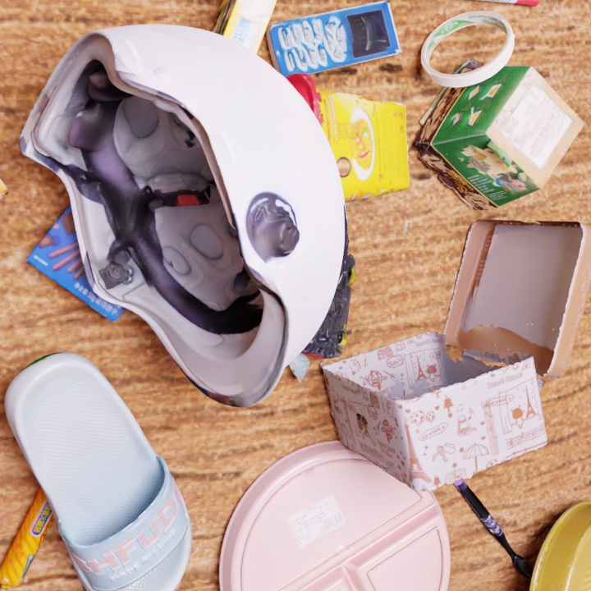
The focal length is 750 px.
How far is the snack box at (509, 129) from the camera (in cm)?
70.9
